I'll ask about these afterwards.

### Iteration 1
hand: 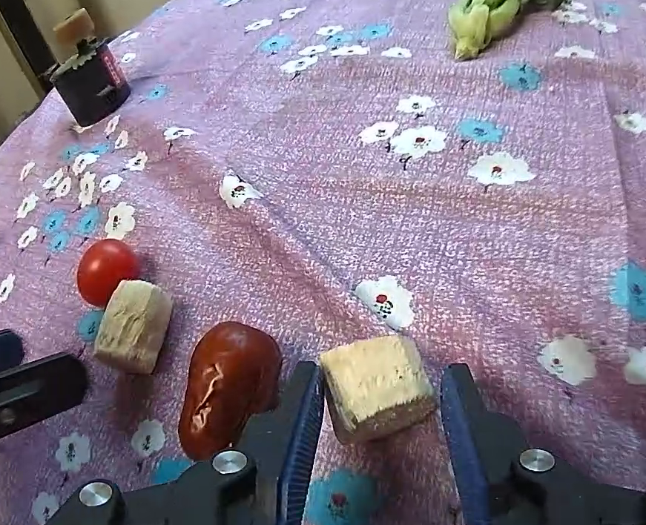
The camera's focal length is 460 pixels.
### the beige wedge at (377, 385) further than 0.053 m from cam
Yes

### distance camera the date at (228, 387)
Looks like 0.131 m.

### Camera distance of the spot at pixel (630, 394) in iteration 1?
The camera is 0.109 m from the spot at pixel (630, 394) in iteration 1.


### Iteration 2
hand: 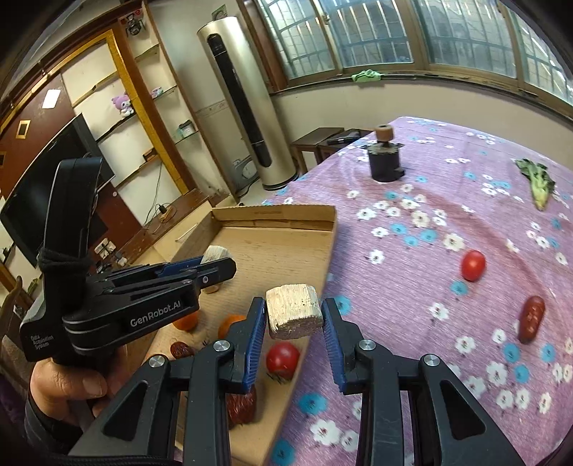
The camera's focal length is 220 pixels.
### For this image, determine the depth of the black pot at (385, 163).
That's 0.319 m.

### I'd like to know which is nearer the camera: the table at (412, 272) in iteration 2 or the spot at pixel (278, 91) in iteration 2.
The table at (412, 272) in iteration 2 is closer to the camera.

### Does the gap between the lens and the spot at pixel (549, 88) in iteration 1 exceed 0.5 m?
No

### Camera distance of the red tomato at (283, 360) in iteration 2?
It's 0.162 m away.

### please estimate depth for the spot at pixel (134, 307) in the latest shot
0.085 m from the camera.

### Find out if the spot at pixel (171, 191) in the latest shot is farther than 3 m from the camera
No

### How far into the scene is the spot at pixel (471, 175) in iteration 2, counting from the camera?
Its depth is about 0.282 m.

